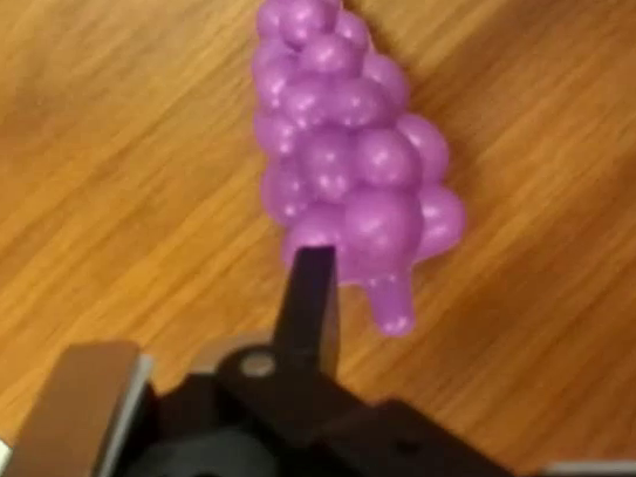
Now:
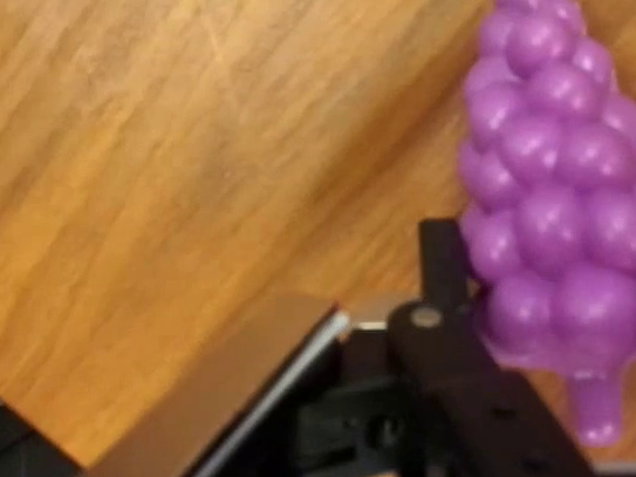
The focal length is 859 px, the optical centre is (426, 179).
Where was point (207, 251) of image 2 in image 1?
[17, 164]
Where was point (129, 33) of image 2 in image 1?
out of view
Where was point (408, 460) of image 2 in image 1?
on the gripper
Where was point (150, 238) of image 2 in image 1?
out of view
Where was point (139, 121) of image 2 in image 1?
out of view
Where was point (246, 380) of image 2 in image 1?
on the gripper
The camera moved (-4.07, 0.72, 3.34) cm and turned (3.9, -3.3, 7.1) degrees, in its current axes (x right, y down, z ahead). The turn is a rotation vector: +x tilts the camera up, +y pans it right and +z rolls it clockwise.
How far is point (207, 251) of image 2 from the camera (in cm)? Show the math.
In image 1: (17, 164)
Lens distortion: small
Without the rotation = (17, 164) rotated by (-3.9, 3.3, -7.1) degrees = (80, 269)
Parallax in x = 80 - 207 = -127 px
Pixels from centre = 80 - 426 = -346 px
Depth = (focal length * move right - pixels from centre * move ahead) / parallax = (859 * (-4.07) - (-346) * 3.34) / (-127) = (-3496.13 - (-1155.64)) / (-127) = -2340.49 / (-127) = 18.4 cm
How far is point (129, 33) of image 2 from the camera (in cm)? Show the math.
In image 1: out of view, so can't triangulate
Depth by eye ~ 18.0 cm
